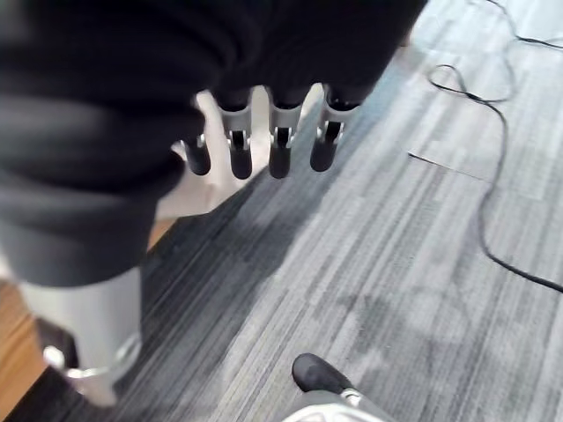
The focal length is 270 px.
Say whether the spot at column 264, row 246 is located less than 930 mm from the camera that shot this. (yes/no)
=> Yes
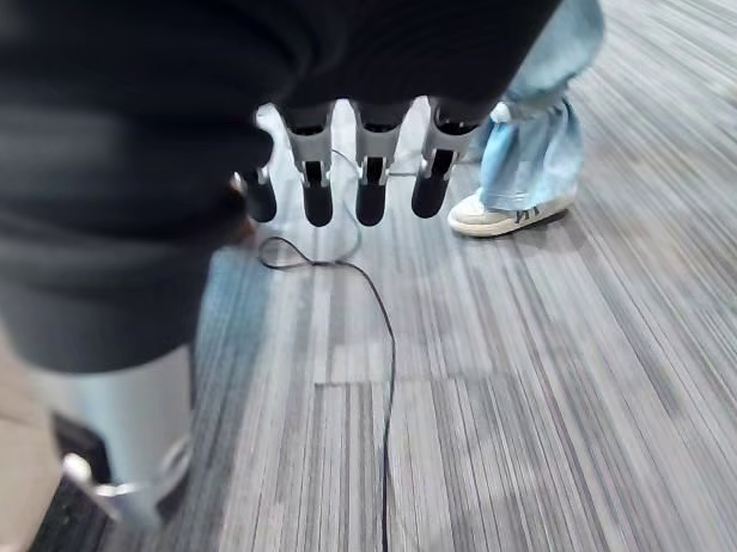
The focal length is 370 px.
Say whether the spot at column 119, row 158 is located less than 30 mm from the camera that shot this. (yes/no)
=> No
